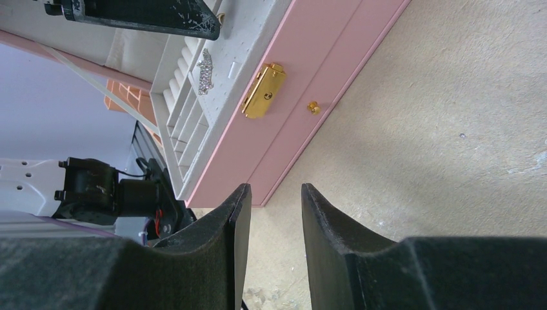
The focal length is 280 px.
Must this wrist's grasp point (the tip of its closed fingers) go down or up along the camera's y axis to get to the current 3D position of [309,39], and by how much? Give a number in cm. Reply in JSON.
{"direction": "up", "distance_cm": 8.6}

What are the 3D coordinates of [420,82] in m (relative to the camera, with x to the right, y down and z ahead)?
(0.086, -0.047, 0.168)

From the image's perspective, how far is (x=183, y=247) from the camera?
2.62 inches

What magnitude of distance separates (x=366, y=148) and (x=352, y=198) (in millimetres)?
36

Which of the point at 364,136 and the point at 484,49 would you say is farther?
the point at 364,136

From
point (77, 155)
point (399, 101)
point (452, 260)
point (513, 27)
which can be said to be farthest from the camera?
point (77, 155)

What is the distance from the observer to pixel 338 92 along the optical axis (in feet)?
0.68

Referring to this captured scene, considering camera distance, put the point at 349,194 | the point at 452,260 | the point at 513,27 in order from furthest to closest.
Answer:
the point at 349,194, the point at 513,27, the point at 452,260

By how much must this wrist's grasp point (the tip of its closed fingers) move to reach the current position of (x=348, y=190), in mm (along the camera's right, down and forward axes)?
(52, 7, 50)

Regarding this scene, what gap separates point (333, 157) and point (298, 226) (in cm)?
6.5

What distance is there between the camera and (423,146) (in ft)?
0.54

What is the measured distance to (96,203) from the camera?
1.275 ft

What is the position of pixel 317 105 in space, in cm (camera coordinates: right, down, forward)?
(2.9, -4.0, 20.7)

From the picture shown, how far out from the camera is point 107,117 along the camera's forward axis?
654 millimetres

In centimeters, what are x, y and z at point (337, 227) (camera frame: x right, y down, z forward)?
(1.8, 2.1, 8.7)

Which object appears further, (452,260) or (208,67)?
(208,67)

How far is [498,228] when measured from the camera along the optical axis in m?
0.13

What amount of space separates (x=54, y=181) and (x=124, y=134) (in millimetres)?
348

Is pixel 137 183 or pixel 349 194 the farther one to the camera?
pixel 137 183

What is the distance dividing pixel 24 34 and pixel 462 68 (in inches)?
14.82

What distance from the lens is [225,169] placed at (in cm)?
21.1

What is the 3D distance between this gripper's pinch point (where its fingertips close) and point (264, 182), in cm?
9.6

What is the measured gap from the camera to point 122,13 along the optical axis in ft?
0.54

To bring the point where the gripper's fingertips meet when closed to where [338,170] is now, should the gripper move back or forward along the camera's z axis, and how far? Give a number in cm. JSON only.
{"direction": "forward", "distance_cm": 5.9}

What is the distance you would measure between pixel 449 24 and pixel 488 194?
0.319ft

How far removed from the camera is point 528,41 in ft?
0.43

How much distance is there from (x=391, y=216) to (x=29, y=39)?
1.206ft
